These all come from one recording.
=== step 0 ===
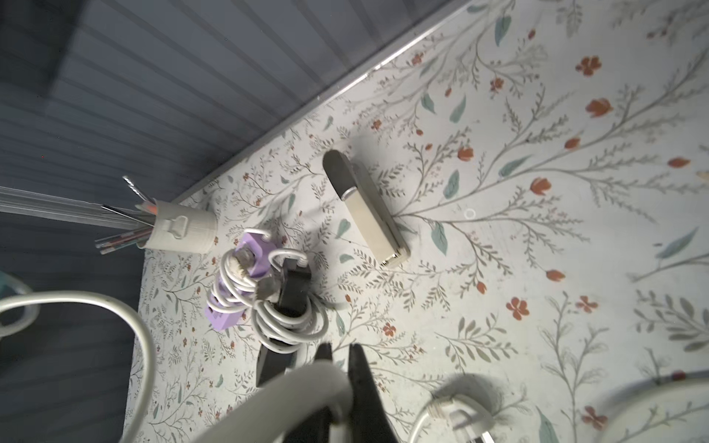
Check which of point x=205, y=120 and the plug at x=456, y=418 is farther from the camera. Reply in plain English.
Point x=205, y=120, I'd say.
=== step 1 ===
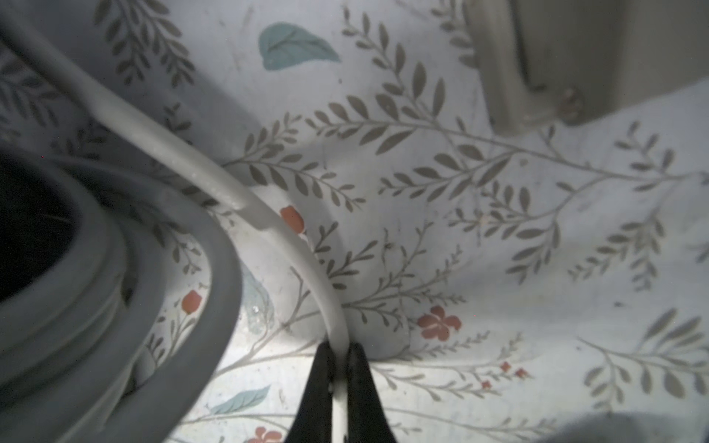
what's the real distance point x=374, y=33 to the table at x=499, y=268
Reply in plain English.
80 mm or so.
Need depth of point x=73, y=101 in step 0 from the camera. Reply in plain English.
The depth is 402 mm.
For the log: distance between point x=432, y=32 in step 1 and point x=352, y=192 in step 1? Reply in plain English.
47 mm
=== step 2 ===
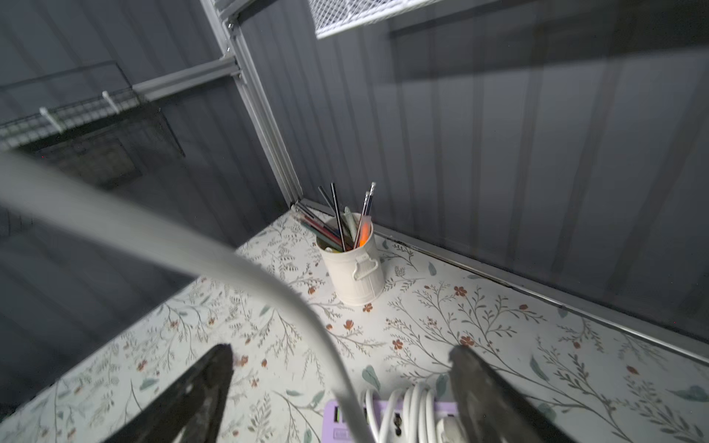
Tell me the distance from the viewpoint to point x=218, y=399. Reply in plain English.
Estimated at 87 mm.
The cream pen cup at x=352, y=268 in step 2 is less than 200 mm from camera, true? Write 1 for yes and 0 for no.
0
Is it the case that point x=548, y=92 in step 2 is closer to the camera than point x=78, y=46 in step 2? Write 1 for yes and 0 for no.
1
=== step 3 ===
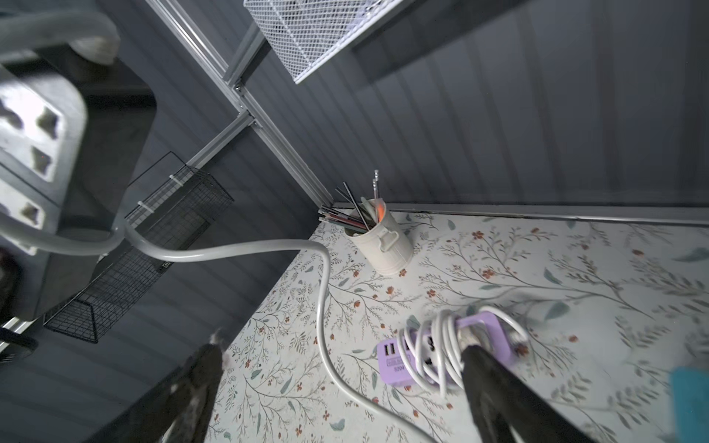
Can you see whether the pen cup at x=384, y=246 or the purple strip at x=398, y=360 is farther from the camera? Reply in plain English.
The pen cup is farther.
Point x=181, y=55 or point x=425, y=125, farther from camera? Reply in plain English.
Point x=181, y=55 is farther.
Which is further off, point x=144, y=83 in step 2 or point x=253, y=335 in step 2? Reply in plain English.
It would be point x=144, y=83 in step 2.
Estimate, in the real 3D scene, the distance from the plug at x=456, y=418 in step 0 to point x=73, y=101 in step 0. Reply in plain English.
I'd say 659 mm.
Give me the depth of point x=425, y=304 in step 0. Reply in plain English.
Somewhere near 265 mm.
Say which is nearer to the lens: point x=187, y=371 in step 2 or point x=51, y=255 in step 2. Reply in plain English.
The closer one is point x=187, y=371 in step 2.
